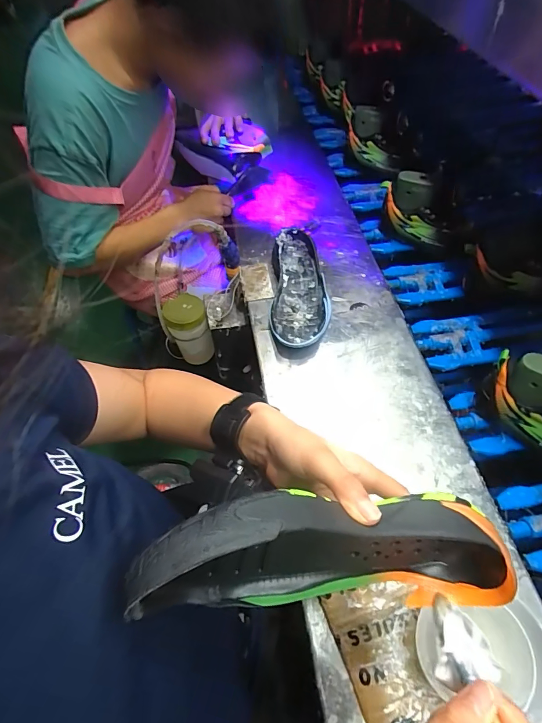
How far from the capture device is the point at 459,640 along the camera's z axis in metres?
0.234

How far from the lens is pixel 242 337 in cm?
71.3

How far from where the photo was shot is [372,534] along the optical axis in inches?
8.99

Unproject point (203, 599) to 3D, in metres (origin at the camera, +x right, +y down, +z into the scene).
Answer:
(-0.042, 0.149, 0.240)

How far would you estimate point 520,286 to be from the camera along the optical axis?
656mm

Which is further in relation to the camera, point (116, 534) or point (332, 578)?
point (332, 578)

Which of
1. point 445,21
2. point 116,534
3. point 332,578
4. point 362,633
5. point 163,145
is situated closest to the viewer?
point 116,534

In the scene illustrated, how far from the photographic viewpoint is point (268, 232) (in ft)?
2.466

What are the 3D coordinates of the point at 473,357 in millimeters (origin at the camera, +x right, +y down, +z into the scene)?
(325, -7, 617)

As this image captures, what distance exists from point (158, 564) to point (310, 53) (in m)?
1.355

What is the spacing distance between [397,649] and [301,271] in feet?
1.710

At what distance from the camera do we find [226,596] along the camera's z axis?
247mm

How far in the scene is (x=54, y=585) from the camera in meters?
0.195

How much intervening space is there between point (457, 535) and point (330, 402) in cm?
31.3

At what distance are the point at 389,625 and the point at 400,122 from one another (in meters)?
0.948

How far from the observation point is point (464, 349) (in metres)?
0.624

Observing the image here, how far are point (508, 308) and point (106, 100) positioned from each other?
743 mm

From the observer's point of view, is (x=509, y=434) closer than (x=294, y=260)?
Yes

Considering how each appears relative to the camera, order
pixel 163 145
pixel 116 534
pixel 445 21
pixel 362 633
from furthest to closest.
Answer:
1. pixel 163 145
2. pixel 445 21
3. pixel 362 633
4. pixel 116 534

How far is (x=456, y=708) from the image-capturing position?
0.197m

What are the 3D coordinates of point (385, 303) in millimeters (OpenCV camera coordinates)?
(189, -96, 637)

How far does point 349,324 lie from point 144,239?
1.317 ft

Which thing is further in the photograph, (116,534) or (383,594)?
(383,594)
